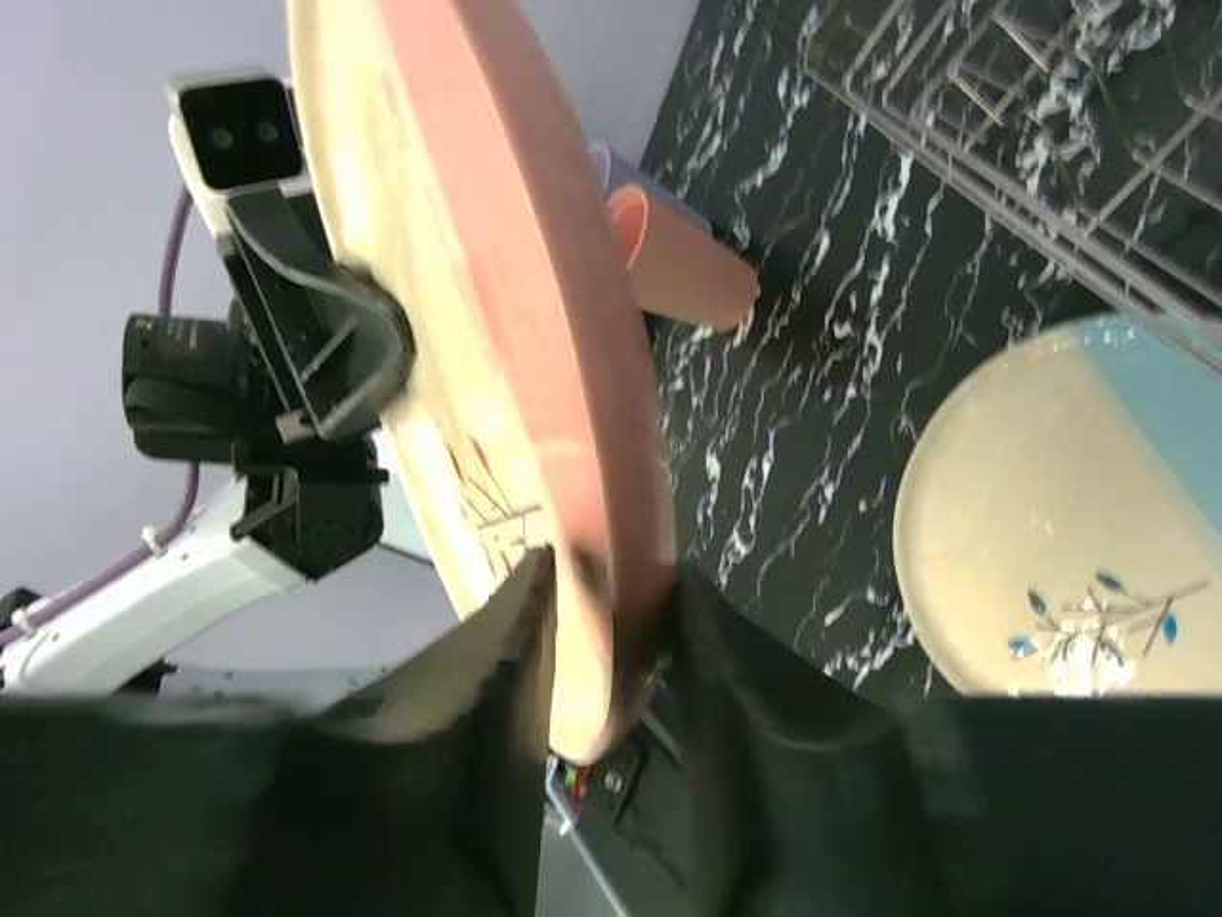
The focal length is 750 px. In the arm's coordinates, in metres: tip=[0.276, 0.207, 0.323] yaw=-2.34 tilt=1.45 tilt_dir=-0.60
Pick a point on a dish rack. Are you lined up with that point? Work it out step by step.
Dish rack: at (1066, 113)
Where the gripper would land if lowered straight down: (1217, 711)
Offset right in the picture ≈ 0.039 m (as if seen from straight overhead; perspective puts the point's pixel left of the landing spot)
Offset up in the picture ≈ 0.327 m
Picture right, in the arm's axes = (cos(yaw), sin(yaw)) = (cos(-2.34), sin(-2.34)) = (-0.696, -0.718)
Picture up, in the arm's axes = (-sin(yaw), cos(yaw)) = (0.718, -0.696)
Move = offset right * picture right + offset up * picture up = 0.039 * (-0.696, -0.718) + 0.327 * (0.718, -0.696) = (0.208, -0.256) m
New position = tip + move = (0.276, 0.207) + (0.208, -0.256) = (0.484, -0.049) m
Distance to move = sqrt(0.208^2 + (-0.256)^2) = 0.330 m
Lined up (within 0.02 m)? 0.330 >= 0.02, so no
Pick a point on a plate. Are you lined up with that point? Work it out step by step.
Plate: at (440, 132)
Where the gripper would land if lowered straight down: (1217, 711)
Offset right in the picture ≈ 0.040 m (as if seen from straight overhead; perspective puts the point's pixel left of the landing spot)
Offset up in the picture ≈ 0.043 m
Picture right, in the arm's axes = (cos(yaw), sin(yaw)) = (cos(-2.34), sin(-2.34)) = (-0.696, -0.718)
Picture up, in the arm's axes = (-sin(yaw), cos(yaw)) = (0.718, -0.696)
Move = offset right * picture right + offset up * picture up = 0.040 * (-0.696, -0.718) + 0.043 * (0.718, -0.696) = (0.003, -0.059) m
New position = tip + move = (0.276, 0.207) + (0.003, -0.059) = (0.279, 0.148) m
Distance to move = sqrt(0.003^2 + (-0.059)^2) = 0.059 m
Lined up (within 0.02 m)? 0.059 >= 0.02, so no
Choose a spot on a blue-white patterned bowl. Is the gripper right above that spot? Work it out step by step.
Blue-white patterned bowl: at (1058, 514)
Where the gripper would land if lowered straight down: (1217, 711)
Offset right in the picture ≈ -0.033 m
Offset up in the picture ≈ 0.100 m
Picture right, in the arm's axes = (cos(yaw), sin(yaw)) = (cos(-2.34), sin(-2.34)) = (-0.696, -0.718)
Picture up, in the arm's axes = (-sin(yaw), cos(yaw)) = (0.718, -0.696)
Move = offset right * picture right + offset up * picture up = -0.033 * (-0.696, -0.718) + 0.100 * (0.718, -0.696) = (0.095, -0.046) m
New position = tip + move = (0.276, 0.207) + (0.095, -0.046) = (0.371, 0.161) m
Distance to move = sqrt(0.095^2 + (-0.046)^2) = 0.106 m
Lined up (within 0.02 m)? 0.106 >= 0.02, so no
